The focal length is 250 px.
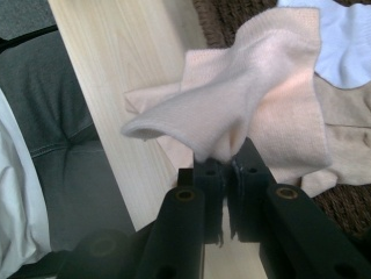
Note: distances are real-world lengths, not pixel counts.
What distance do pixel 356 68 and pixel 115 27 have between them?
0.278 m

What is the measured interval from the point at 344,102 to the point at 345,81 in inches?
0.90

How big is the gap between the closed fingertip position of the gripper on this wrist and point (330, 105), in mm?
205

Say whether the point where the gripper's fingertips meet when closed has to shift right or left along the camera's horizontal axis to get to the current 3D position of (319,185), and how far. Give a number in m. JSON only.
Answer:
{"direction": "right", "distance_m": 0.124}

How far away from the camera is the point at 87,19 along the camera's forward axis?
0.319m

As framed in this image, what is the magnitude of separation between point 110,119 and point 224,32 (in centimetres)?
17.4

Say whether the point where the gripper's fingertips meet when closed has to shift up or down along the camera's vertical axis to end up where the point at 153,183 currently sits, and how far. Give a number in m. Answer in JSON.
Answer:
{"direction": "down", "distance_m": 0.047}

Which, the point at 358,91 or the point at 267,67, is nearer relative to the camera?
the point at 267,67

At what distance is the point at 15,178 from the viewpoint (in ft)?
1.320

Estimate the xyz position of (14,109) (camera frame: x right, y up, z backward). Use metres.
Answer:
(-0.273, 0.047, -0.413)

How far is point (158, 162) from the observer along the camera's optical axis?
12.52 inches

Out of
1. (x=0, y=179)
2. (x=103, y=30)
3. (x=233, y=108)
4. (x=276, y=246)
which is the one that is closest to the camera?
(x=276, y=246)

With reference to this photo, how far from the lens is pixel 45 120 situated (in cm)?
42.6

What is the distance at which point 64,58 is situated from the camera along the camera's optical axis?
0.414 m

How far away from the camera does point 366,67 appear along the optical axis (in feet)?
0.808

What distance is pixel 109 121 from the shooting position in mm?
324

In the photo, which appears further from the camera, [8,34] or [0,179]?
[8,34]

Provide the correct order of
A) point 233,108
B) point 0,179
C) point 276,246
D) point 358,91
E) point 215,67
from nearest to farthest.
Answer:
point 276,246 → point 233,108 → point 215,67 → point 358,91 → point 0,179

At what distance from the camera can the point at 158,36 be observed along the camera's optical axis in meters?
0.307

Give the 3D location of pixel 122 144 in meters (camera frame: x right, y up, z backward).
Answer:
(-0.080, -0.007, -0.323)

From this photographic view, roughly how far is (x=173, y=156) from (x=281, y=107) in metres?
0.203

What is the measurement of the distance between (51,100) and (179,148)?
251mm

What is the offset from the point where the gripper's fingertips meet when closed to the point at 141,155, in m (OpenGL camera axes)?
(-0.070, -0.011, -0.209)

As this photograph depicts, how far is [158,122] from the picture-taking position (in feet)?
0.290

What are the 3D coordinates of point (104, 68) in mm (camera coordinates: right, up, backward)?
(-101, 89, -320)

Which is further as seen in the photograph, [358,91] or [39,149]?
[39,149]

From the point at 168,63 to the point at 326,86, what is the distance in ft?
0.590
